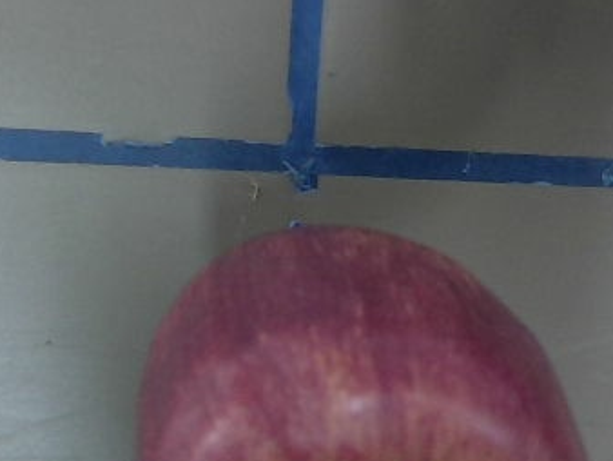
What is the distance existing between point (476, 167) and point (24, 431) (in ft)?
0.57

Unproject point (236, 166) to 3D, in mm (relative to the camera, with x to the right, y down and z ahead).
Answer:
(-23, -21, 270)

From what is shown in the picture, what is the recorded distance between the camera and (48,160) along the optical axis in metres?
0.26

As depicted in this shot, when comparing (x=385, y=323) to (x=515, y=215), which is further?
(x=515, y=215)

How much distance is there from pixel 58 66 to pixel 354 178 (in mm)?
100

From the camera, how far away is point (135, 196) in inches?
10.54

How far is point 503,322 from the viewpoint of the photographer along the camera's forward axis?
14.2 centimetres

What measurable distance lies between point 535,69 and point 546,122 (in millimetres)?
18

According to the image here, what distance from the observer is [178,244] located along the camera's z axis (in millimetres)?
273

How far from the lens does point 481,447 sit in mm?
121

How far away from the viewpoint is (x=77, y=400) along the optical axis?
0.919ft

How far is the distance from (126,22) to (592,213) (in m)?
0.17

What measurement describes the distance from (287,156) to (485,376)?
0.512 ft

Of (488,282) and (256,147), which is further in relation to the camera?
(488,282)

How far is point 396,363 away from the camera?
0.406ft

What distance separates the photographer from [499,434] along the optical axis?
0.12 meters

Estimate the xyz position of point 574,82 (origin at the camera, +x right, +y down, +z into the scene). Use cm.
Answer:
(8.8, -4.9, 27.9)

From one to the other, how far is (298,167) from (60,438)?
0.12 meters

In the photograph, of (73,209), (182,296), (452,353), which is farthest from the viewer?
(73,209)

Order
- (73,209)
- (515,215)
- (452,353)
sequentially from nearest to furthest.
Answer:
(452,353), (73,209), (515,215)

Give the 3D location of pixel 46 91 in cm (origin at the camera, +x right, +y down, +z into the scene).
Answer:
(-8.0, -4.3, 25.7)

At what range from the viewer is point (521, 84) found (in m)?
0.28

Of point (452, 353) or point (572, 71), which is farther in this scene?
point (572, 71)
